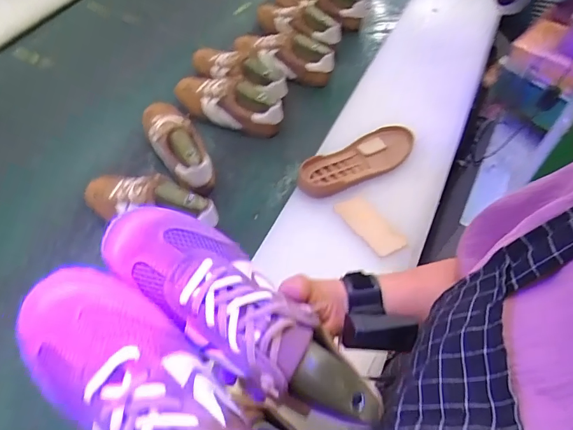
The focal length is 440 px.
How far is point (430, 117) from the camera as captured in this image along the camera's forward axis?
1.187 metres

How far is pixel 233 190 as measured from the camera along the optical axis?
89.3 centimetres

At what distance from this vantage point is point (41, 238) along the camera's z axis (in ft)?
2.613

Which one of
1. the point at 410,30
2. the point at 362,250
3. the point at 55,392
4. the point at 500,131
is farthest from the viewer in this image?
the point at 410,30

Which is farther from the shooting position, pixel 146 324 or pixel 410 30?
pixel 410 30

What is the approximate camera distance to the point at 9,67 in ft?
3.508

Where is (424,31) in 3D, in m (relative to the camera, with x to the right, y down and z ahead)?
(0.373, -0.497, 1.184)

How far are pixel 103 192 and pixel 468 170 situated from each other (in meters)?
0.912

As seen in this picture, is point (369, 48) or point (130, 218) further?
point (369, 48)

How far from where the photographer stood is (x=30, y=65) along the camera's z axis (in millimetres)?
1123

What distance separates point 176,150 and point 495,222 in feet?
1.951

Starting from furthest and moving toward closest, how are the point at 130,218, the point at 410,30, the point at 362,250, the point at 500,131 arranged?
the point at 410,30
the point at 500,131
the point at 362,250
the point at 130,218

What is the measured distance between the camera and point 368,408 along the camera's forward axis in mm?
352

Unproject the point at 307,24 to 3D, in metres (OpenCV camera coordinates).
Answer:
(0.052, -0.468, 1.074)

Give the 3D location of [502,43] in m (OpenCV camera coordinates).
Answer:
(0.673, -0.534, 1.361)

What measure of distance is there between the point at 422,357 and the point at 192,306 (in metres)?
0.167

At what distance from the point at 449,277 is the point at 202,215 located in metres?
0.434

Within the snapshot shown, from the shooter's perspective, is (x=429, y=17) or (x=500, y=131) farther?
(x=429, y=17)

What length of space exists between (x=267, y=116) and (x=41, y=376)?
28.86 inches

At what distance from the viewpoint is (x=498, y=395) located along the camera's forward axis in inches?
9.84

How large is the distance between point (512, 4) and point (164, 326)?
0.708 metres

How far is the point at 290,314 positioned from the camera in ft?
1.077

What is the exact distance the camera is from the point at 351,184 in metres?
0.805
